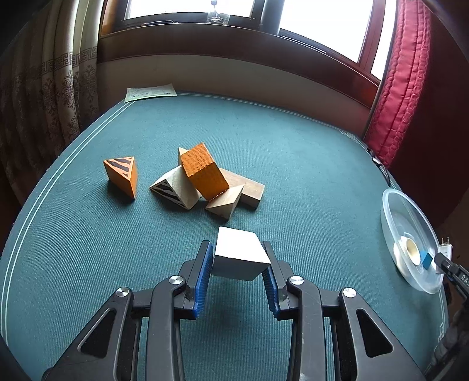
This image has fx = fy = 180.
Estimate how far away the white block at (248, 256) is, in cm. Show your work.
True span: about 3.2 cm
Opposite edges: (215, 250), (270, 260)
Span in the image = sqrt((270 - 215)^2 + (260 - 250)^2) = 56 px
Distance = focal length * true span / span in the image = 180 * 3.2 / 56 = 10.3 cm
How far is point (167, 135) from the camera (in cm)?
27.6
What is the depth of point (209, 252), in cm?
11.2
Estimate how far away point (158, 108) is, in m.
0.348
